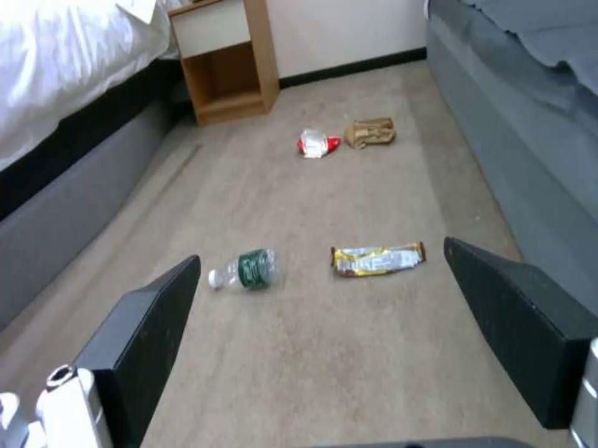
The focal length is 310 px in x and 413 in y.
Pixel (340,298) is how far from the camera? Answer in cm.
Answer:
63.5 cm
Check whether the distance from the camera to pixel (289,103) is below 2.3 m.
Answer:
yes
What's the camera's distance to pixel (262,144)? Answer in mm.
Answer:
1298 mm
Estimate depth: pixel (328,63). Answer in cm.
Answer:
172.7 cm
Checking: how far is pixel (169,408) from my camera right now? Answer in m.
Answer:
0.546 m
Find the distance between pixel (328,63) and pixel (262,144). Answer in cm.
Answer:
68.3 cm
